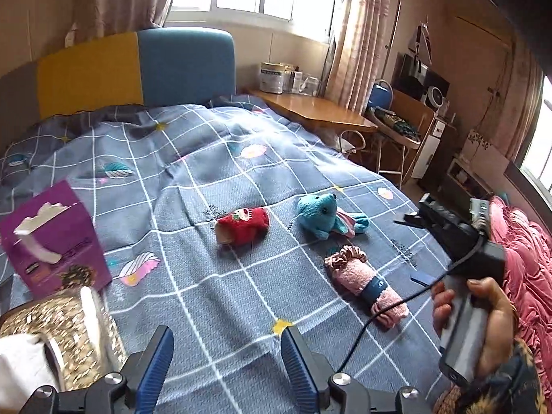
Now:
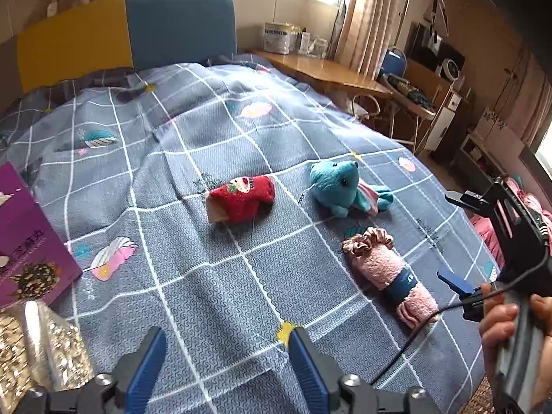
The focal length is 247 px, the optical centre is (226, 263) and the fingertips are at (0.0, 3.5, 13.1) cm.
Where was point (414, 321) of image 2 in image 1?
[387, 318]
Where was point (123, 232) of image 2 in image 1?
[149, 248]
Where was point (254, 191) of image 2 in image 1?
[252, 220]
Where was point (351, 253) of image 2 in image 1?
[330, 266]
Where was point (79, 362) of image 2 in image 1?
[117, 344]
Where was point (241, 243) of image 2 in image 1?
[242, 261]
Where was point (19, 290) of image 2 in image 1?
[62, 286]
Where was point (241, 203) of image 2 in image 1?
[242, 229]
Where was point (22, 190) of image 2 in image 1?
[78, 204]
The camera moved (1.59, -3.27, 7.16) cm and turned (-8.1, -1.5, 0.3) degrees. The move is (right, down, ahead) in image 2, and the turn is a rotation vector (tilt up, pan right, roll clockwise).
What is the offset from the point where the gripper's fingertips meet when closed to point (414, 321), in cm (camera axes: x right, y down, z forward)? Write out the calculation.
Same point in image 1: (387, 318)
Lens distortion: too large to triangulate
Depth ≈ 21.9 cm
Right of the camera ≈ 21.9 cm
Down from the camera ≈ 6.7 cm
From the fingertips = (right, down, depth) - fingertips = (21.9, 6.7, 21.9) - (0.0, 3.5, 13.1) = (21.9, 3.2, 8.8) cm
Would closing now pinch that exact spot? no
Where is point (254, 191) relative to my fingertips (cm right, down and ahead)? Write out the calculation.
Same point in image 1: (252, 220)
Lens distortion: too large to triangulate
Depth ≈ 28.9 cm
Right of the camera ≈ 3.4 cm
Down from the camera ≈ -8.8 cm
From the fingertips = (right, down, depth) - fingertips = (3.4, -8.8, 28.9) - (0.0, 3.5, 13.1) = (3.4, -12.3, 15.8) cm
Would closing now pinch that exact spot? no
